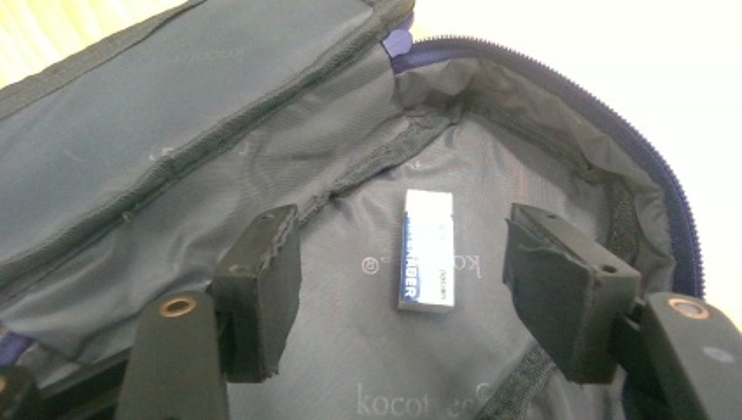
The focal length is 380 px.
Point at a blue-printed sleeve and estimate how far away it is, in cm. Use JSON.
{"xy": [427, 251], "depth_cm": 13.3}
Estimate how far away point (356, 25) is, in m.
0.15
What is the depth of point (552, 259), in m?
0.08
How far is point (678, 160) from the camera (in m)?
0.18
